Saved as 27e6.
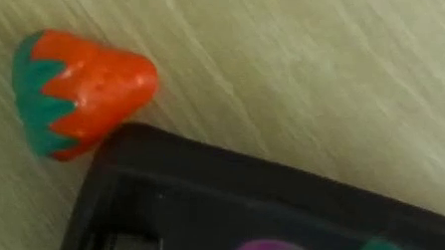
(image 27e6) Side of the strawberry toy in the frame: left.
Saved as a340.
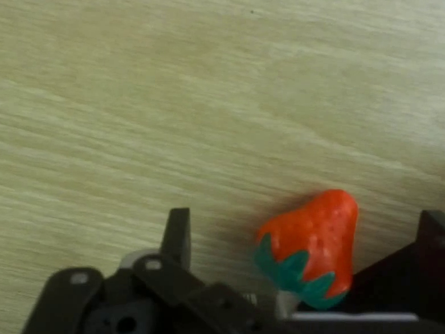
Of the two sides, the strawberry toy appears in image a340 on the right.
